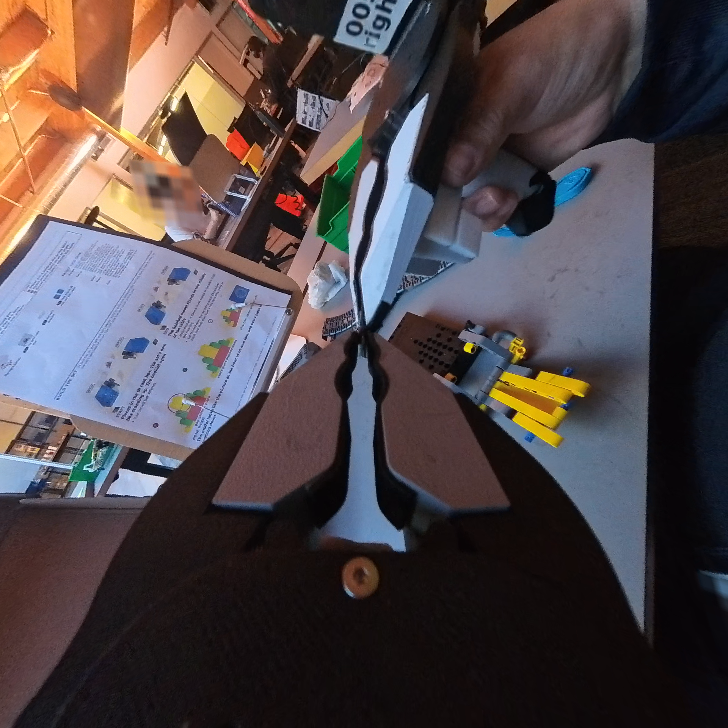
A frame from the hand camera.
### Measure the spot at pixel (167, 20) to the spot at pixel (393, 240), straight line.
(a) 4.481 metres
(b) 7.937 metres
(b)

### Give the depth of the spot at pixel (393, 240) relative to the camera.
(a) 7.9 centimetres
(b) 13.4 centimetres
(b)

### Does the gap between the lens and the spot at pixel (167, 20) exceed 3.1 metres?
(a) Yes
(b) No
(a)

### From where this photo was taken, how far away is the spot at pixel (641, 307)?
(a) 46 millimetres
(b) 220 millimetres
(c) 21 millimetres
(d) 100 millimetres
(b)

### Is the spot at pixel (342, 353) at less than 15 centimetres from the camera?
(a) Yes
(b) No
(a)

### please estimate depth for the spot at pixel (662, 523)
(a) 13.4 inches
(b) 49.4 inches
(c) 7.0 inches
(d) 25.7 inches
(c)

